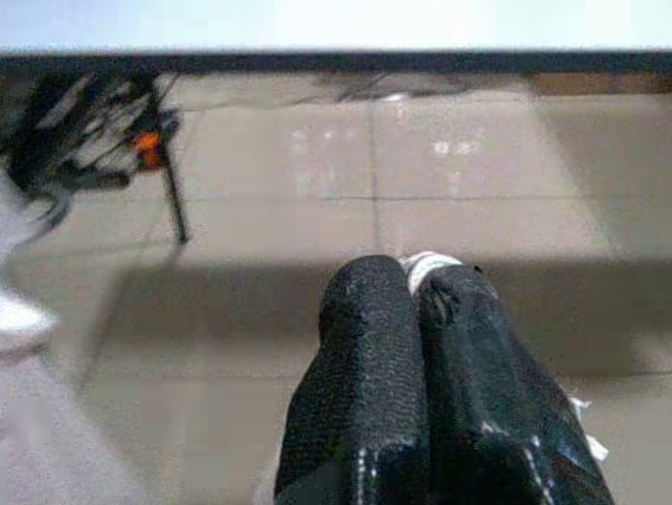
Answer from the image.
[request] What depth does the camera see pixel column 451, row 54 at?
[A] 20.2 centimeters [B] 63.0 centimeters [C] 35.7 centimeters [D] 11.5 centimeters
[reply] [C] 35.7 centimeters
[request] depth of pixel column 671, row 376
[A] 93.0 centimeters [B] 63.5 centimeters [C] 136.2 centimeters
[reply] [A] 93.0 centimeters
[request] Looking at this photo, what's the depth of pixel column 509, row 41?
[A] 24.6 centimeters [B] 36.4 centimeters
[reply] [B] 36.4 centimeters
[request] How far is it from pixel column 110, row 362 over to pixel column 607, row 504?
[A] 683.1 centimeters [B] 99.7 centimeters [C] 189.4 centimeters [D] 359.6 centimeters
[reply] [B] 99.7 centimeters
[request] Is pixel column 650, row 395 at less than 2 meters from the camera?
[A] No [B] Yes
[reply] [B] Yes
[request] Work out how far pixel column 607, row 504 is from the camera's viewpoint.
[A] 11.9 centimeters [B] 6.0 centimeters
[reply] [B] 6.0 centimeters
